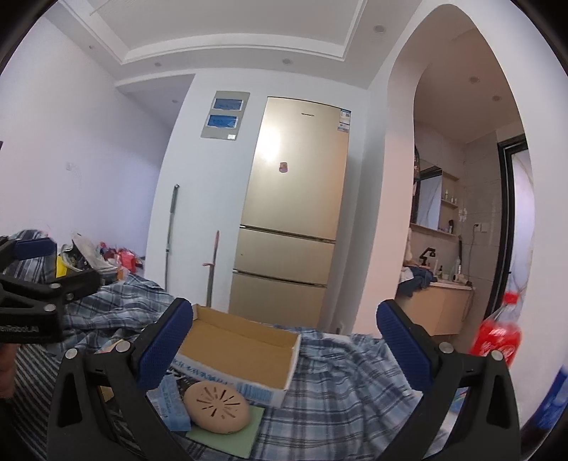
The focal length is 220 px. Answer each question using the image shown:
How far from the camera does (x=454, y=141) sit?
5.286ft

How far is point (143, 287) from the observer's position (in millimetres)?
452

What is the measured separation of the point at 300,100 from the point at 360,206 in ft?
2.88

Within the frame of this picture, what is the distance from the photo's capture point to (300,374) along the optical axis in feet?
1.07

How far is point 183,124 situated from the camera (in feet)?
5.38

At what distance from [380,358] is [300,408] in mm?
199

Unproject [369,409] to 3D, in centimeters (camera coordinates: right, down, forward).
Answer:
(12.1, 24.2, 21.5)

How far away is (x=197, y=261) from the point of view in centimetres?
166.7

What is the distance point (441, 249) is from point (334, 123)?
1470mm

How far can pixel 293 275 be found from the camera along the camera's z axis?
3.788ft

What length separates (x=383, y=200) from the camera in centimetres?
122.2

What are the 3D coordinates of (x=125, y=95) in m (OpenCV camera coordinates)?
(-2.162, -1.939, 1.928)

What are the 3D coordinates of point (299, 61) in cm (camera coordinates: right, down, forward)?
(14.6, -154.1, 145.7)

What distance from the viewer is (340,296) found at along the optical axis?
161.5 centimetres

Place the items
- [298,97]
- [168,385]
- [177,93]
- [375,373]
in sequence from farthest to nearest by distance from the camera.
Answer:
[177,93] → [298,97] → [375,373] → [168,385]

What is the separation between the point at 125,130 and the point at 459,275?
13.985ft

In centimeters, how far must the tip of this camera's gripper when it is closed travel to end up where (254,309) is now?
110.4

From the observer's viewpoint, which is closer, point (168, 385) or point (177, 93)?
point (168, 385)

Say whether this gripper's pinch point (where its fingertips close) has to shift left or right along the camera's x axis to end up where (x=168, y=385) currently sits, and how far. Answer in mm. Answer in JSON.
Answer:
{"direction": "left", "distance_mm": 128}

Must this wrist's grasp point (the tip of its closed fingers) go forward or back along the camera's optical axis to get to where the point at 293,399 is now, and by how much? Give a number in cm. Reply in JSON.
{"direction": "forward", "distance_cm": 12.5}

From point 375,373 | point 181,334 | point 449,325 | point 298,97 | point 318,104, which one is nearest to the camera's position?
point 181,334

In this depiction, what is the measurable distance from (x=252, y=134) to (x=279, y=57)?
78.7 centimetres

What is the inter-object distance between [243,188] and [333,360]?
58.55 inches

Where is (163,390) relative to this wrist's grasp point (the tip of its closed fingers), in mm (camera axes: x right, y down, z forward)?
(-129, 129, 34)

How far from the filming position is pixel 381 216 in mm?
1224

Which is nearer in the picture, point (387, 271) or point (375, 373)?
point (375, 373)

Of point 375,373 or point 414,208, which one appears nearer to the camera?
point 375,373
